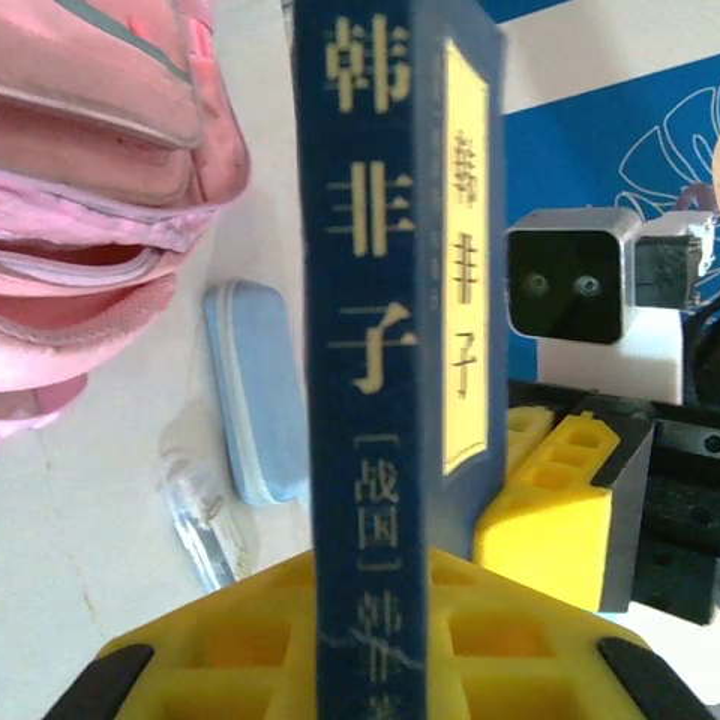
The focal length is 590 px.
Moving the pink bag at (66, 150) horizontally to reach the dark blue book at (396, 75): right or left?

right

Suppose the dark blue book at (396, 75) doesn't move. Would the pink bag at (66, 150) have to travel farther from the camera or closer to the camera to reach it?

closer

